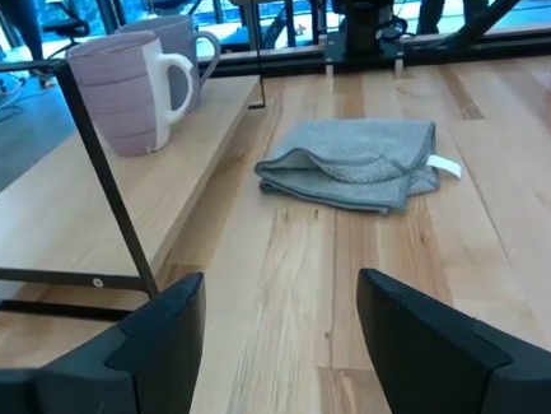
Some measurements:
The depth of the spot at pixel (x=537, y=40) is 659 millimeters.
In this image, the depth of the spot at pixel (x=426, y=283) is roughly 294 millimeters.
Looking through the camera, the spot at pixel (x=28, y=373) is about 34 millimeters away.
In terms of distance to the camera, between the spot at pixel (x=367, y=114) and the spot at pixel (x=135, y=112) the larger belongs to the spot at pixel (x=367, y=114).
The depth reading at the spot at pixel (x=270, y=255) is 334 millimeters.
